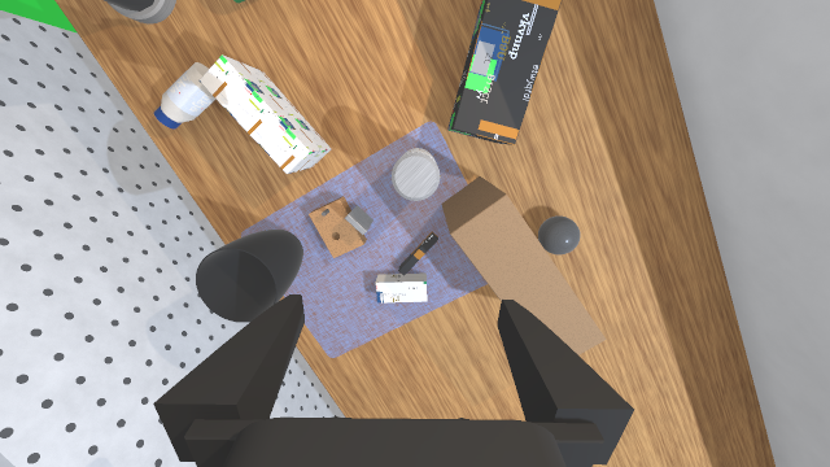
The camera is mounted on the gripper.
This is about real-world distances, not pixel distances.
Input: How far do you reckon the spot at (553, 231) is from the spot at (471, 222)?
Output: around 179 mm
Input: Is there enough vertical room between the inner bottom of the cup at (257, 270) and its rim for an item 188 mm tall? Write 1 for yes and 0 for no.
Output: 0
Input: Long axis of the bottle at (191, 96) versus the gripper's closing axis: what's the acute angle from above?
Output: around 39°
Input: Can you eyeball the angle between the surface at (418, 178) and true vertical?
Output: around 90°
